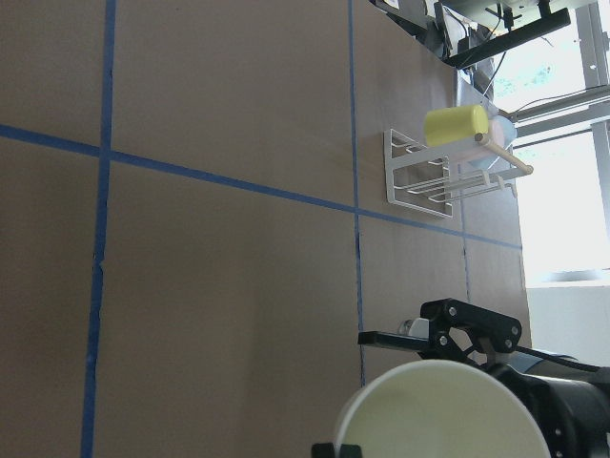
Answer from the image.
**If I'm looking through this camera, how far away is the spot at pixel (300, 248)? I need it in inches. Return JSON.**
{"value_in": 23}

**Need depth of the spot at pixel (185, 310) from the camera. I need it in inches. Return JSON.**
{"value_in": 18}

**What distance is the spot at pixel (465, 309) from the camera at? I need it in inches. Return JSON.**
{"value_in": 12}

